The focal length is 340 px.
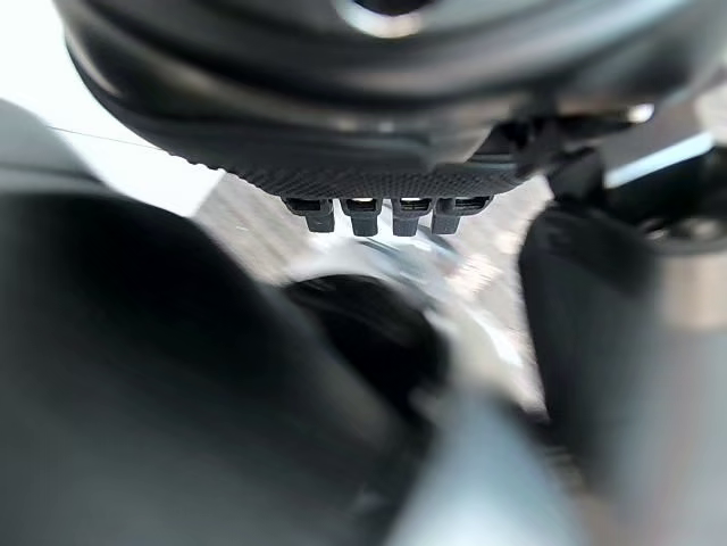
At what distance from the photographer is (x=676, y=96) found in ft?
0.132

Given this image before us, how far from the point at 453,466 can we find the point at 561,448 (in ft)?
0.065

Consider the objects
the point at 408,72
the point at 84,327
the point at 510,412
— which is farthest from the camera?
the point at 510,412

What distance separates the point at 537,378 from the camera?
0.061m

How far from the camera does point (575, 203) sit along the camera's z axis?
2.00 inches

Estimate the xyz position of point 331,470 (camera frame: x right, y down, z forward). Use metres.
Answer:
(-0.010, 0.036, 0.067)

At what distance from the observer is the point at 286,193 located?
8.6 centimetres

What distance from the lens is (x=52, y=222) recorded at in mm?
70

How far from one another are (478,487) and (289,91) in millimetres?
67

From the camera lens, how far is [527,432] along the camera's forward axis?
6.5 cm

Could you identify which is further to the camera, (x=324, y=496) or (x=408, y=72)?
(x=324, y=496)

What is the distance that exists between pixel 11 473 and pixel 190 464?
0.076ft

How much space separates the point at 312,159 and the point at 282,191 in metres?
0.031

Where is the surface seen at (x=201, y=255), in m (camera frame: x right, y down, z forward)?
(-0.045, -0.009, 0.084)

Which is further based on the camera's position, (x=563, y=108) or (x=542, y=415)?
(x=542, y=415)

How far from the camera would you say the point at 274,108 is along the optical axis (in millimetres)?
45

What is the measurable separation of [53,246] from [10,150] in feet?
0.254

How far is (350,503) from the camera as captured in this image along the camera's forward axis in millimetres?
65

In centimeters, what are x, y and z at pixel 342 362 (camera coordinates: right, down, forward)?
(-1.1, 2.0, 9.2)

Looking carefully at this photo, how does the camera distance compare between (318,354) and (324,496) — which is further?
(318,354)

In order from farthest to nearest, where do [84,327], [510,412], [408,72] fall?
[510,412], [84,327], [408,72]

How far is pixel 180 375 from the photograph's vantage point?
6.4 cm

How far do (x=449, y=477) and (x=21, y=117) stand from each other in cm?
24.5
